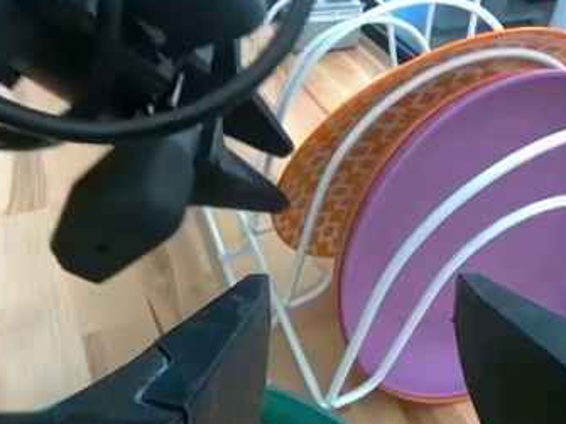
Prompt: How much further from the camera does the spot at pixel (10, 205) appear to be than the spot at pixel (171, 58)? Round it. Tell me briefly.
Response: Estimated 20 centimeters.

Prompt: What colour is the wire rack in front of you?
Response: The wire rack is white.

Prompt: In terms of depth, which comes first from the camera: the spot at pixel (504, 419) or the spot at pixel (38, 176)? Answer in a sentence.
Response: The spot at pixel (504, 419) is in front.

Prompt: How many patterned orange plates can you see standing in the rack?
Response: Just one.

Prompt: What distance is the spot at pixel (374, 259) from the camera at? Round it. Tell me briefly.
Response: Around 26 centimeters.

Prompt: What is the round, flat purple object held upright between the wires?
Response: It is a plate standing in a dish rack.

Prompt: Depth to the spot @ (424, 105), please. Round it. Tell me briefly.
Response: Somewhere near 25 centimeters.

